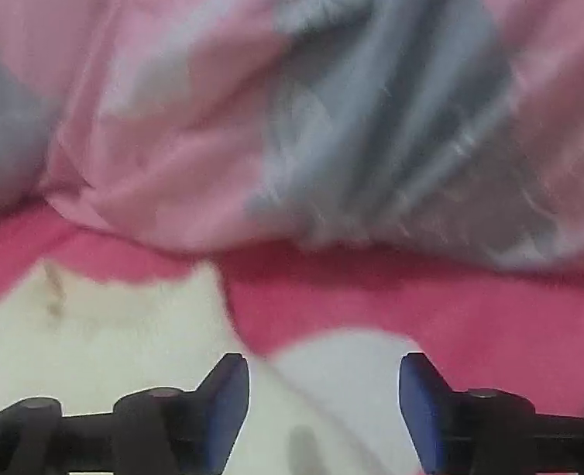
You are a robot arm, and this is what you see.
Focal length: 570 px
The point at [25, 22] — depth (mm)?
305 mm.
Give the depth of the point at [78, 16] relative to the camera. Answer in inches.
12.0 in.
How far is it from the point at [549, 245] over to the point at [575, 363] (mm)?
47 mm.
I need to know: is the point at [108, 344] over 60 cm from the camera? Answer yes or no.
No.
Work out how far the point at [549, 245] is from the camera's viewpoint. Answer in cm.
20.8 cm.
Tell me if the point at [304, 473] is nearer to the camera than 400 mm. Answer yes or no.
Yes.
